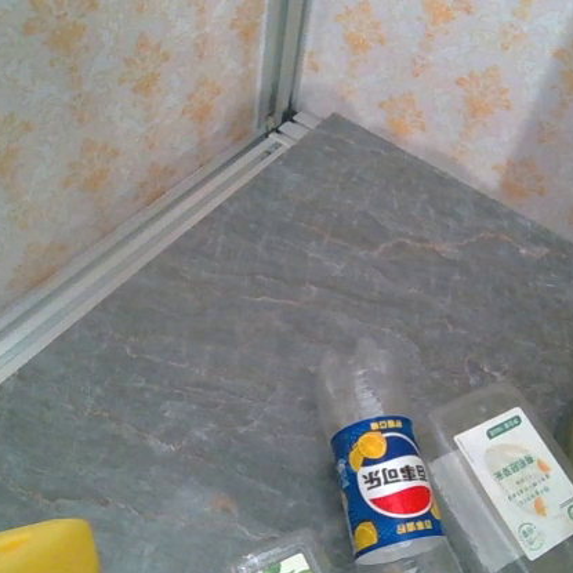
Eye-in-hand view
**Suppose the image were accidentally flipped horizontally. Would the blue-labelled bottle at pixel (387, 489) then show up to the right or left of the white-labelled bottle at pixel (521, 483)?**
right

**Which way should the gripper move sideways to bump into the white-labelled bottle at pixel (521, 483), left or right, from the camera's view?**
right

